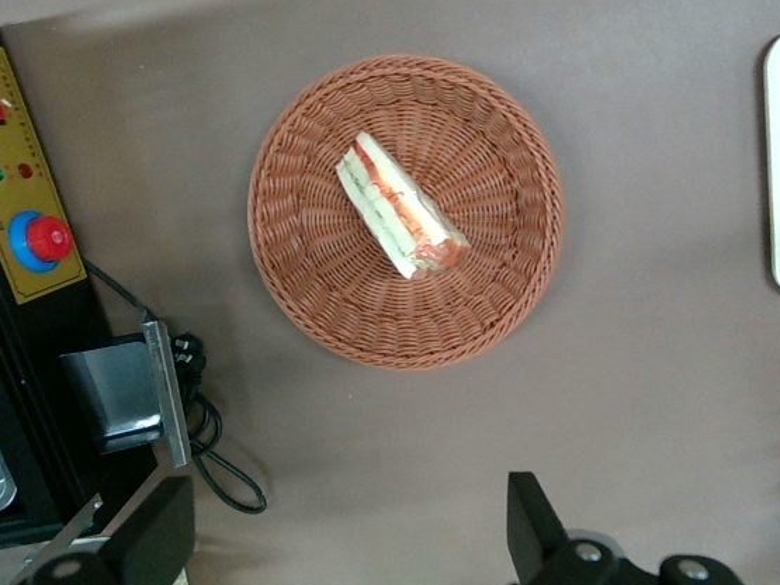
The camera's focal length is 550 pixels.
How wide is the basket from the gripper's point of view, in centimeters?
Around 29.0 cm.

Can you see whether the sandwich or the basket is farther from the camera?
The basket.

